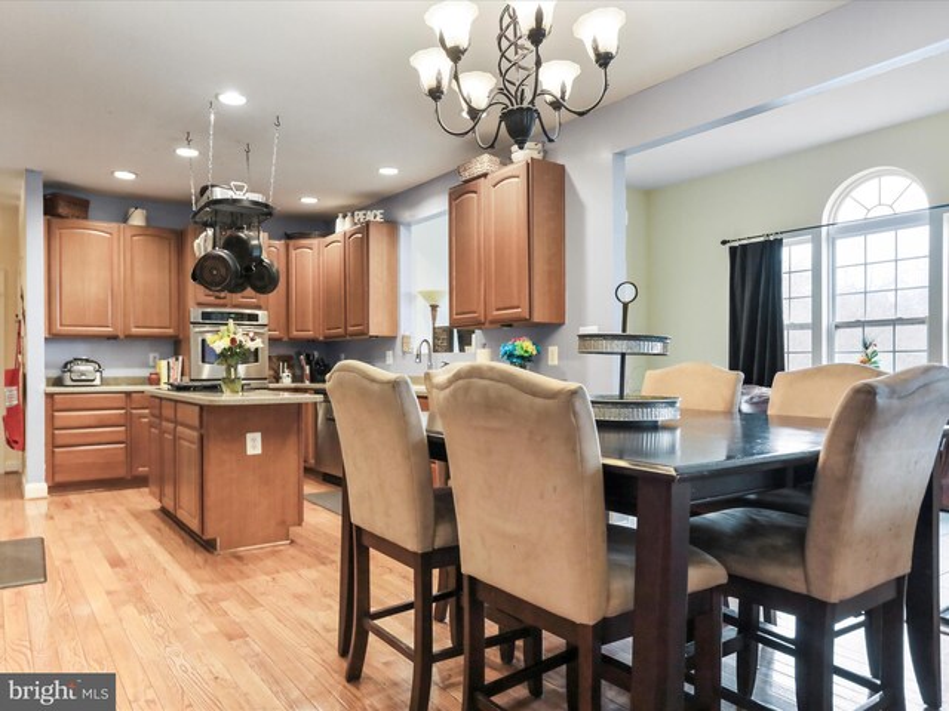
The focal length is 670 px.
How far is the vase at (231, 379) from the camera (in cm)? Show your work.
Endpoints: (231, 364), (231, 394)
True size ~ 17.4 cm
Size in the image = 394 - 364 = 30 px
Depth = focal length * true size / size in the image = 670 * 17.4 / 30 = 388.6 cm
